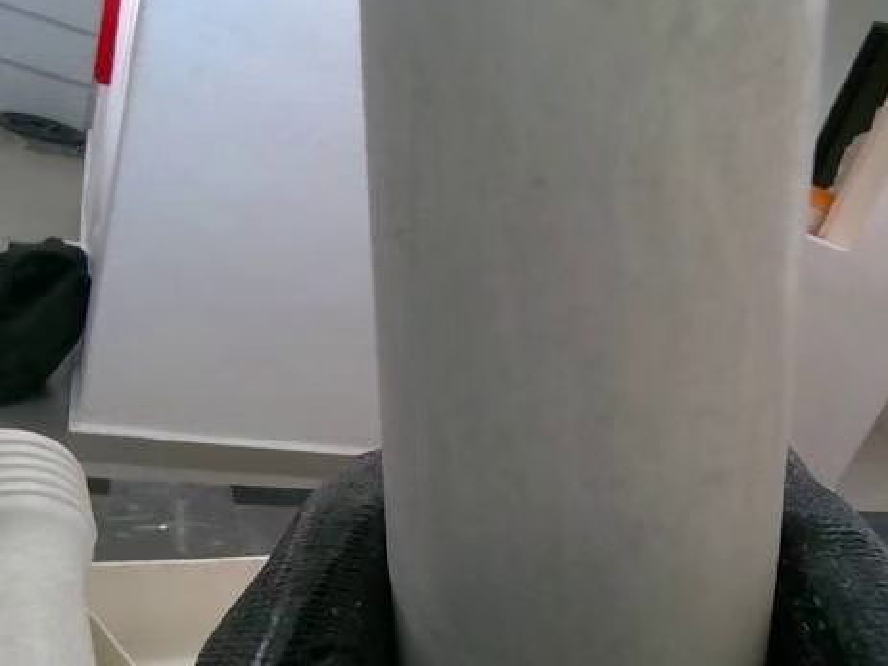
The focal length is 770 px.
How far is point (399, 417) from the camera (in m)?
0.06
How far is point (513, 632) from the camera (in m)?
0.06
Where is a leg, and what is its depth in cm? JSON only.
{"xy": [580, 369], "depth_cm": 5.5}
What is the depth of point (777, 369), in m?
0.06
